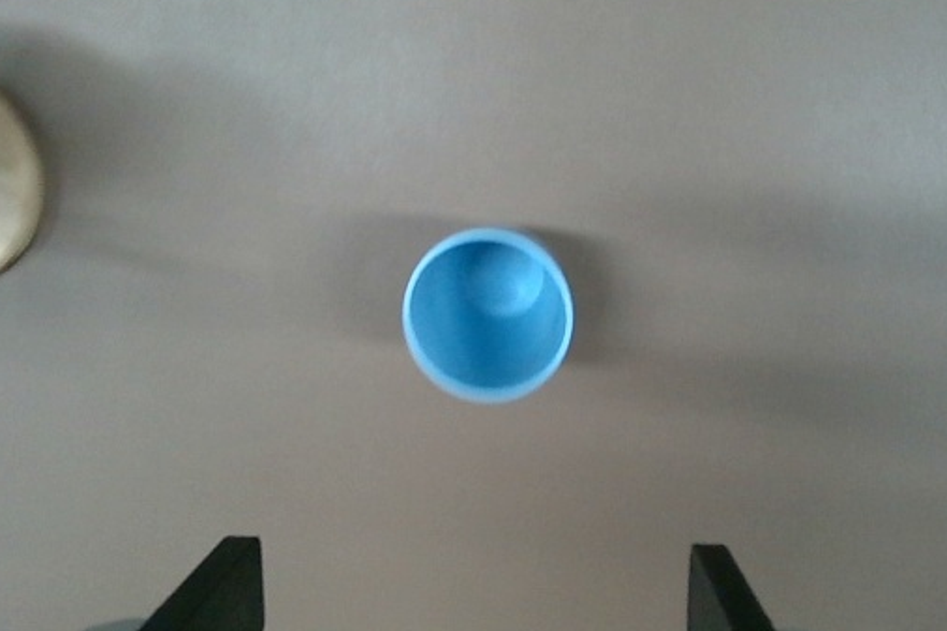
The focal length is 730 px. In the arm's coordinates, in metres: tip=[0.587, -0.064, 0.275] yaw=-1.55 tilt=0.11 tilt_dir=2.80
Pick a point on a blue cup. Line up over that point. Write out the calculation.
Blue cup: pixel (489, 309)
Going straight down, the gripper lands at: (520, 338)
Gap right in the picture ≈ -0.020 m
Gap up in the picture ≈ 0.009 m
Picture right, in the arm's axes = (cos(yaw), sin(yaw)) = (cos(-1.55), sin(-1.55)) = (0.021, -1.000)
Picture up, in the arm's axes = (-sin(yaw), cos(yaw)) = (1.000, 0.021)
Move = gap right * picture right + gap up * picture up = -0.020 * (0.021, -1.000) + 0.009 * (1.000, 0.021) = (0.009, 0.020) m
New position = tip + move = (0.587, -0.064) + (0.009, 0.020) = (0.596, -0.044) m
Length of the move = sqrt(0.009^2 + 0.020^2) = 0.022 m
Lined up already (within 0.02 m)? 0.022 >= 0.02, so no
